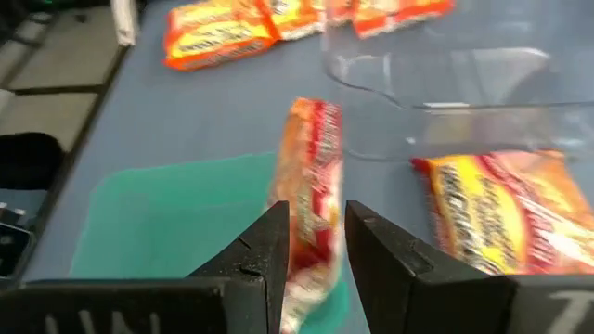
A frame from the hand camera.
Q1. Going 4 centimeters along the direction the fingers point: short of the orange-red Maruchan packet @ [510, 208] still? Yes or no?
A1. yes

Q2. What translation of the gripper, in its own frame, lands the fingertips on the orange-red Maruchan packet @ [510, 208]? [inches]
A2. right: 6, then down: 2, then forward: 4

